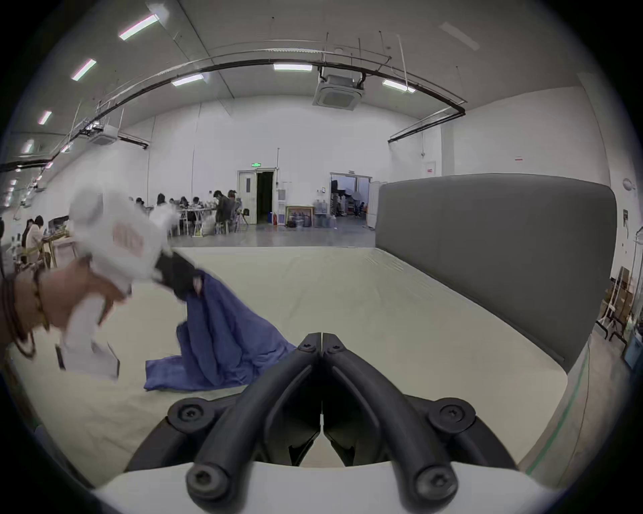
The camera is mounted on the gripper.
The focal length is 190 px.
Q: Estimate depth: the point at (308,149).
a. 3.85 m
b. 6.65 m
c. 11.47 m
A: b
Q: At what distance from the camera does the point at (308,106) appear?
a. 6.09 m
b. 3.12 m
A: a
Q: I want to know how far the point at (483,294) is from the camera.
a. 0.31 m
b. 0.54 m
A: b
